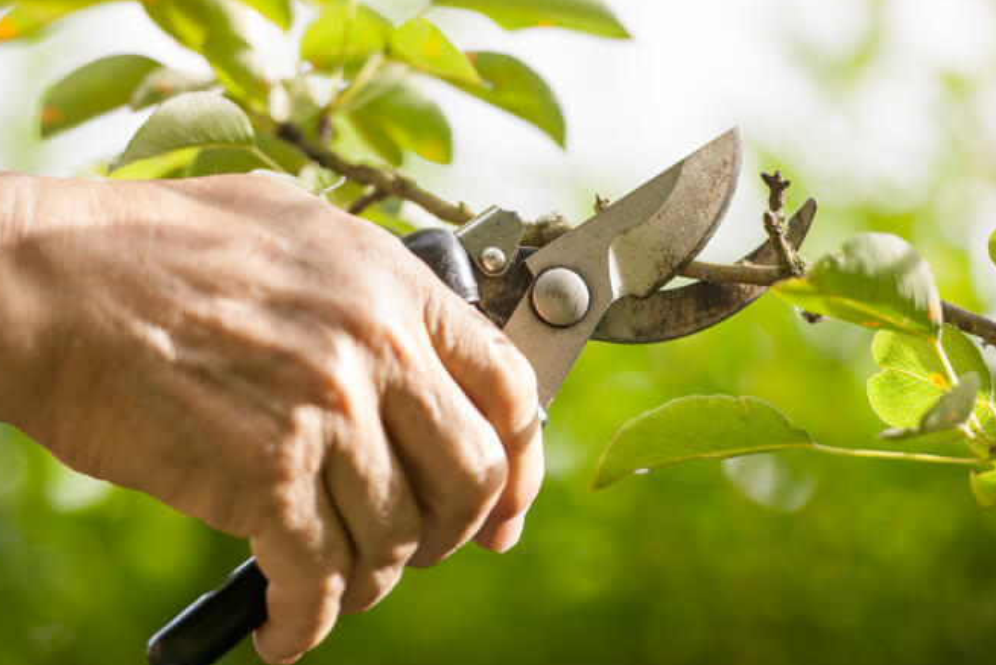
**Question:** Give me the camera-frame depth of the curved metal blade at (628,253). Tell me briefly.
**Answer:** Somewhere near 14.8 in.

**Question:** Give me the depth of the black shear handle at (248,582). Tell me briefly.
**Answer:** Somewhere near 13.8 in.

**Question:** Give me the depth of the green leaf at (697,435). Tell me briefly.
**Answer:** Somewhere near 12.8 in.

